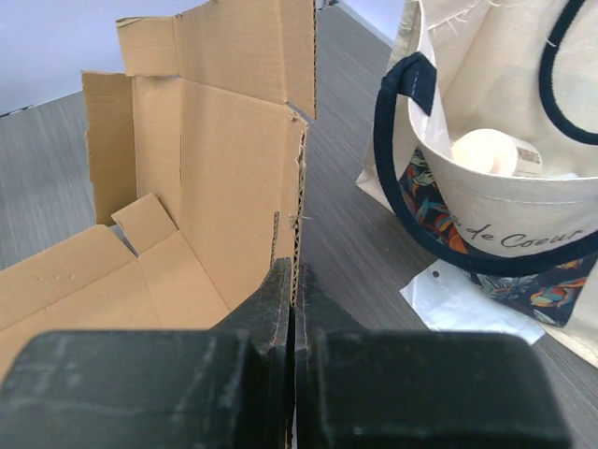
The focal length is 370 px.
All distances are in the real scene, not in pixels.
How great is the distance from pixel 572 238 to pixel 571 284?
4.49 inches

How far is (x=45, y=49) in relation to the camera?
619mm

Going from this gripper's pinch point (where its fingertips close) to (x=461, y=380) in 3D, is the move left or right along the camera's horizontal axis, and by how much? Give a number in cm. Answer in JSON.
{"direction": "right", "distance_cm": 1.7}

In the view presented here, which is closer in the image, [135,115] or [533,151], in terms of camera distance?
[135,115]

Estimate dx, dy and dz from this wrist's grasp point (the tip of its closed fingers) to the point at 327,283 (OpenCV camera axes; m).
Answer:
(0.034, 0.050, 0.270)

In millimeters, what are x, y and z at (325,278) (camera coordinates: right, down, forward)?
(29, 62, 423)

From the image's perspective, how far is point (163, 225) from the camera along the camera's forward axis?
414 millimetres

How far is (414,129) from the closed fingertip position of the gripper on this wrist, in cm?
14.5

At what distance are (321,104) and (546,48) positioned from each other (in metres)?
0.307

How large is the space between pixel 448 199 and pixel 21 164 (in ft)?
1.939

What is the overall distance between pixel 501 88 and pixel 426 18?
0.182 metres

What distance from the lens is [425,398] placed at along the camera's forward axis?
0.101ft

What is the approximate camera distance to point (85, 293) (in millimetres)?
394

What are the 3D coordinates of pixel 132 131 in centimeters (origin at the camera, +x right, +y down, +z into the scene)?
(-17.8, -9.8, 38.5)

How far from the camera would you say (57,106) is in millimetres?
608

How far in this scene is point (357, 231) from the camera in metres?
0.456

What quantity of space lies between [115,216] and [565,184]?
39.6 centimetres

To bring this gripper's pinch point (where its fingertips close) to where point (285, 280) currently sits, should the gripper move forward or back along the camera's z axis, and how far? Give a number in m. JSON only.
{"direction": "back", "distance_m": 0.031}

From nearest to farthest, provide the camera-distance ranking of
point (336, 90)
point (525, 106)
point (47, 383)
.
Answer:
point (47, 383) < point (525, 106) < point (336, 90)

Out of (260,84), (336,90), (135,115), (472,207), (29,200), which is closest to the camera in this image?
(260,84)

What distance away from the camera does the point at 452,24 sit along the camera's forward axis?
313 millimetres

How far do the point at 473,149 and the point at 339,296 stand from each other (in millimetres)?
207

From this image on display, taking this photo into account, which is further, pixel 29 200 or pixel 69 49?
pixel 69 49

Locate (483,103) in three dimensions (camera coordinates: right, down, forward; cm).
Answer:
(22.0, -14.5, 43.6)

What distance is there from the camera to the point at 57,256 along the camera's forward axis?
0.382m

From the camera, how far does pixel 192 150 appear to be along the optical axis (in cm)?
32.4

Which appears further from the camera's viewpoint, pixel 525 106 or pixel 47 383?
pixel 525 106
